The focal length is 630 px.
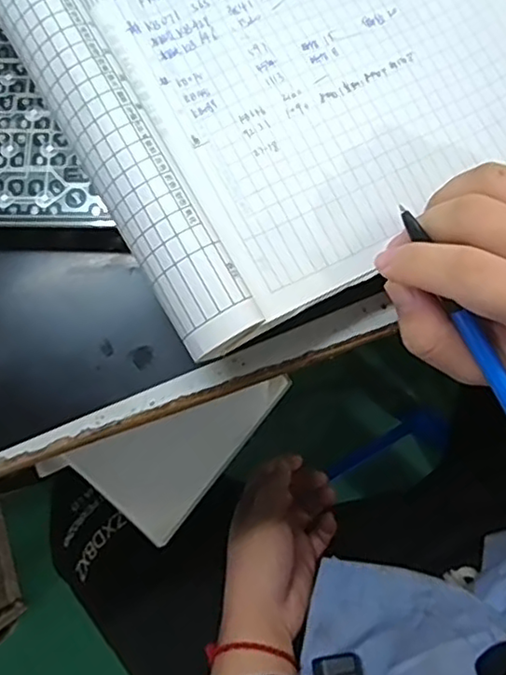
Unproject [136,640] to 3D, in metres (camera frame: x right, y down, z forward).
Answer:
(-0.105, 0.273, 0.628)

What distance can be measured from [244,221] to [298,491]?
0.352 metres

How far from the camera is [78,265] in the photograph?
0.318 metres

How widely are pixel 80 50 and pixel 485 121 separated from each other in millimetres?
191

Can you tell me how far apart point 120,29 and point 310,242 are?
0.454 feet

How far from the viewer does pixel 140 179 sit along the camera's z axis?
256 mm

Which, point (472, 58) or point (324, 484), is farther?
point (324, 484)

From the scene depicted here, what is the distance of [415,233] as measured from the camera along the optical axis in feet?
0.825

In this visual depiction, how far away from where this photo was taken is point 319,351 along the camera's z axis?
0.311 meters

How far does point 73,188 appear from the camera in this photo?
0.976ft

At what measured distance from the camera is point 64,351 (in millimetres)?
314

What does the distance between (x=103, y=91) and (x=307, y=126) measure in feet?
0.305

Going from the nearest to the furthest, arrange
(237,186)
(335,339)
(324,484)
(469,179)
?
(469,179)
(237,186)
(335,339)
(324,484)

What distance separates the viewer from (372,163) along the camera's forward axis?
285mm

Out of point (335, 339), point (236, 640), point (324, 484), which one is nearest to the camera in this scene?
point (335, 339)

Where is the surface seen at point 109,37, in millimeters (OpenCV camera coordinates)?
(-68, -143, 286)

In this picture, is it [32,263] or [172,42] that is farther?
[32,263]

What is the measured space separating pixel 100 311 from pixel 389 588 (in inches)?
12.20

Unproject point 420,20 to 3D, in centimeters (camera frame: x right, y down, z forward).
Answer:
(8.4, -15.9, 29.2)

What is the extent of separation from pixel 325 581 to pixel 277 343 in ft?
0.904

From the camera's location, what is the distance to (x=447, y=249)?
0.233m

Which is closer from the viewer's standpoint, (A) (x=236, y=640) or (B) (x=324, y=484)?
(A) (x=236, y=640)

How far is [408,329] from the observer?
0.263 meters
